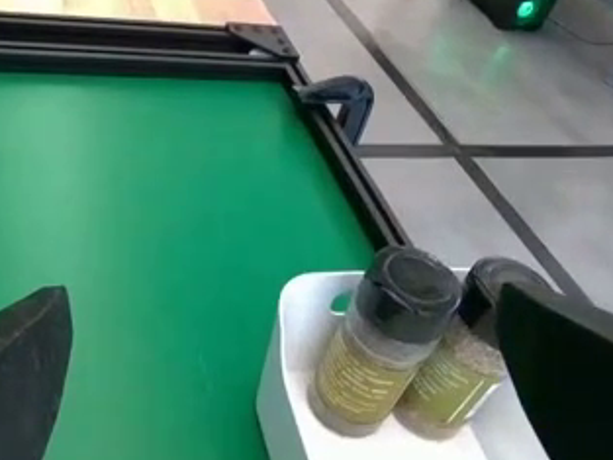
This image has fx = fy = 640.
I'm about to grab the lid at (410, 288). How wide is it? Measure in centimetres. 4.1 cm
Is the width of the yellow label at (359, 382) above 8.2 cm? No
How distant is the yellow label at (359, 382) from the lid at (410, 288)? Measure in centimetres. 6.1 cm
